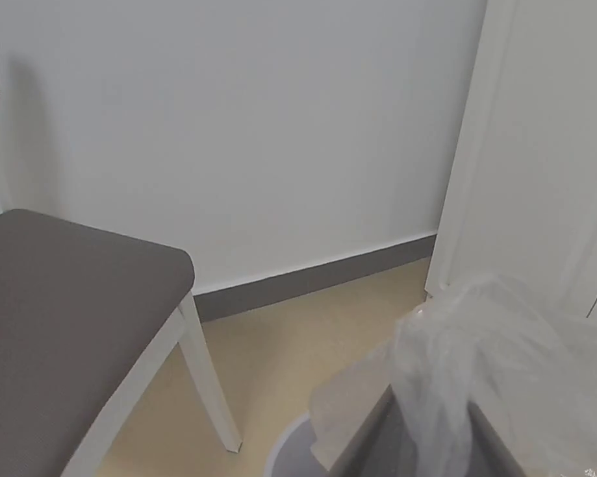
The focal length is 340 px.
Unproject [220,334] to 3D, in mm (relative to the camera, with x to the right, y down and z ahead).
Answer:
(-204, 240, 878)

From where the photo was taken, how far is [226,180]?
74.5 centimetres

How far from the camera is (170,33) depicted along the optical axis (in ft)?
1.826

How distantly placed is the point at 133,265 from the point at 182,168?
36.3cm

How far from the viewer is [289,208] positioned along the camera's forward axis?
836 mm

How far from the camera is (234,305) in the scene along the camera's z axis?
36.37 inches

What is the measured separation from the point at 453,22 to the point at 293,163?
552 millimetres

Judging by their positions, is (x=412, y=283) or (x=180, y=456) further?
(x=412, y=283)

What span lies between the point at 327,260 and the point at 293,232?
14.7cm

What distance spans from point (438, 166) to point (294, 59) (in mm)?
544

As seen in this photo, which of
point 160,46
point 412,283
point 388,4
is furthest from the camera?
point 412,283

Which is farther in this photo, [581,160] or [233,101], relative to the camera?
[233,101]

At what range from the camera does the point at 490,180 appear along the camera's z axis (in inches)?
22.57

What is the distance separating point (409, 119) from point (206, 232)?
57.4 centimetres

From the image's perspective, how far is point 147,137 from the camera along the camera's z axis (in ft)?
2.108

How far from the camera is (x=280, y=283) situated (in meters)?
0.945

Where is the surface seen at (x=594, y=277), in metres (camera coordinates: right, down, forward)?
(0.459, 0.077, 0.397)

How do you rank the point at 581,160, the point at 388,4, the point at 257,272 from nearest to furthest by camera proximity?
1. the point at 581,160
2. the point at 388,4
3. the point at 257,272

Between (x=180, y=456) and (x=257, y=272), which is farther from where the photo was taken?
(x=257, y=272)

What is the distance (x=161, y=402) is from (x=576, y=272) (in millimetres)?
857

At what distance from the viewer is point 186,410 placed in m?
0.696

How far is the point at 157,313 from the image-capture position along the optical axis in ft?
1.103

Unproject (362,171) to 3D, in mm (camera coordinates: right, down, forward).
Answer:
(161, -174, 856)
